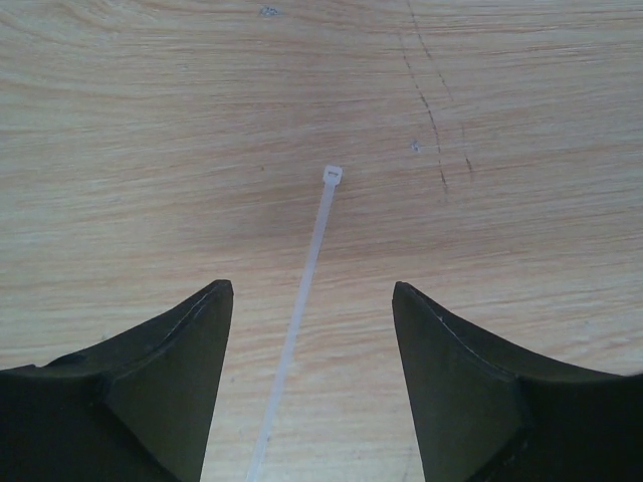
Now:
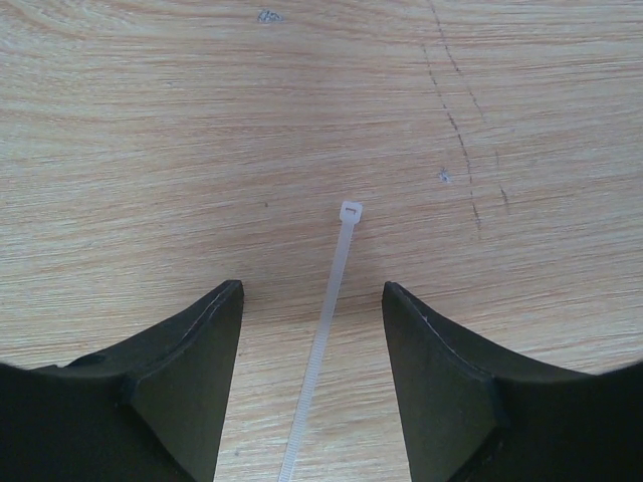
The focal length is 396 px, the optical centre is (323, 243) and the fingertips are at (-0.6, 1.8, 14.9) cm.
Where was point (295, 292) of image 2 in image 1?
[285, 244]
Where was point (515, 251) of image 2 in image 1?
[479, 213]
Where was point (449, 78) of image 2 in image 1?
[421, 62]
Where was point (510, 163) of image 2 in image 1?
[475, 136]
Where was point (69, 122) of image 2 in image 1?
[106, 98]
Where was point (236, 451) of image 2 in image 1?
[232, 378]
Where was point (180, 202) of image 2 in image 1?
[192, 165]
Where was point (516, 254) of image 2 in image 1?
[479, 216]
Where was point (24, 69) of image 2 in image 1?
[72, 56]
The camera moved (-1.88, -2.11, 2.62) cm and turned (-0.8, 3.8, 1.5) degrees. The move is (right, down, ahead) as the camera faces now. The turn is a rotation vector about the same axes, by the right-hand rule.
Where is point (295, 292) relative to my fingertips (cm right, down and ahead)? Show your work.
Same point in image 1: (285, 244)
Lens distortion: small
With the camera's turn undone = (285, 244) rotated by (0.8, -3.8, -1.5) degrees = (258, 240)
Parallax in y = 240 − 292 = -52 px
Pixels from centre = 240 − 243 = -3 px
Depth = (focal length × move down − pixels from centre × move ahead) / parallax = (396 × (-2.11) − (-3) × 2.62) / (-52) = (-835.56 − (-7.86)) / (-52) = -827.7 / (-52) = 15.9 cm
Right of the camera = (x − centre x) × depth / focal length = (295 − 323) × 15.9 / 396 = -1.1 cm
Down from the camera = (y − centre y) × depth / focal length = (292 − 243) × 15.9 / 396 = 2.0 cm
Offset = (right, down, depth) − fingertips = (-1.1, 2.0, 15.9) − (-0.6, 1.8, 14.9) = (-0.5, 0.2, 1.0) cm
Between the fingers? yes
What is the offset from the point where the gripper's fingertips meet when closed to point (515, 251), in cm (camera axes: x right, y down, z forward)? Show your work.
Same point in image 1: (479, 213)
Lens distortion: small
With the camera's turn undone = (479, 213) rotated by (0.8, -3.8, -1.5) degrees = (449, 205)
Parallax in x = 449 − 515 = -66 px
Pixels from centre = 449 − 323 = 126 px
Depth = (focal length × move right − pixels from centre × move ahead) / parallax = (396 × (-1.88) − 126 × 2.62) / (-66) = (-744.48 − 330.12) / (-66) = -1074.6 / (-66) = 16.3 cm
Right of the camera = (x − centre x) × depth / focal length = (515 − 323) × 16.3 / 396 = 7.9 cm
Down from the camera = (y − centre y) × depth / focal length = (251 − 243) × 16.3 / 396 = 0.3 cm
Offset = (right, down, depth) − fingertips = (7.9, 0.3, 16.3) − (-0.6, 1.8, 14.9) = (8.5, -1.5, 1.4) cm
Between the fingers? no
